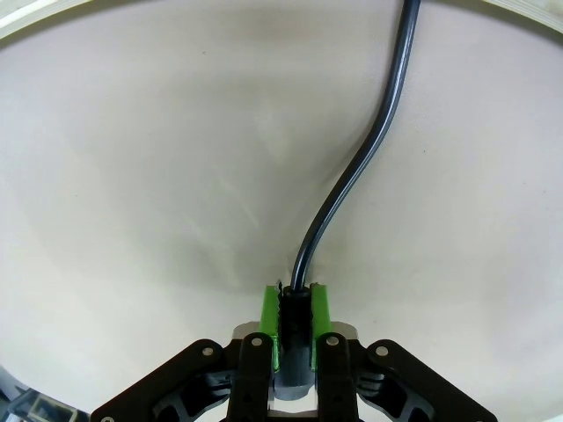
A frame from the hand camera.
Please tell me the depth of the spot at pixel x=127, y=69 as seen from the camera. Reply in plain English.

The distance from the camera to the spot at pixel x=127, y=69 is 12.2 centimeters.

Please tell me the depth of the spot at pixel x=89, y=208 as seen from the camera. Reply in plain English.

The distance from the camera to the spot at pixel x=89, y=208 is 15.8 centimeters.

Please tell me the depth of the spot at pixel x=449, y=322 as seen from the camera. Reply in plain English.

The distance from the camera to the spot at pixel x=449, y=322 is 17.5 centimeters.

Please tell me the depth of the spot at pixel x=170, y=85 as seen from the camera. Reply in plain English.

The distance from the camera to the spot at pixel x=170, y=85 is 12.5 centimeters.

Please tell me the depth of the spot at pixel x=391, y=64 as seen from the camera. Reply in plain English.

The distance from the camera to the spot at pixel x=391, y=64 is 11.4 centimeters.

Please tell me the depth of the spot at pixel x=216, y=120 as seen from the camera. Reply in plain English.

The distance from the camera to the spot at pixel x=216, y=120 is 13.1 centimeters.

